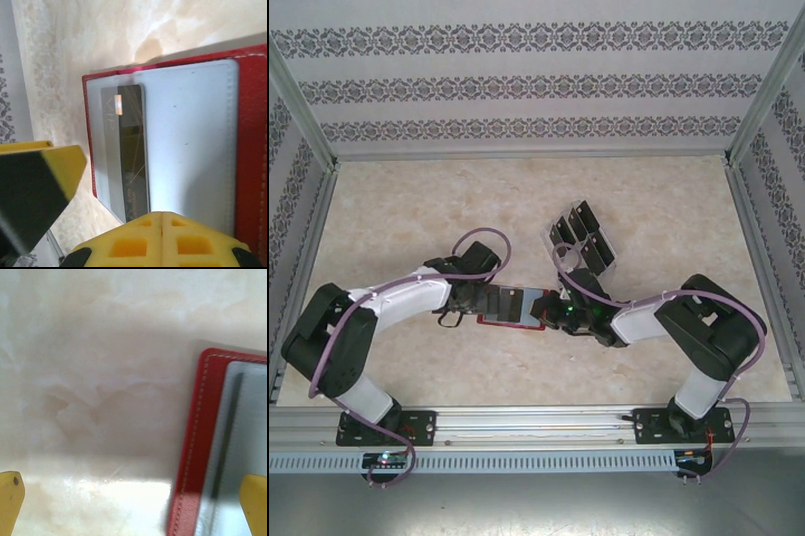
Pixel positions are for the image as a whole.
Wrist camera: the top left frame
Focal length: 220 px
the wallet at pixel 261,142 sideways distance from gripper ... Right 30 millimeters
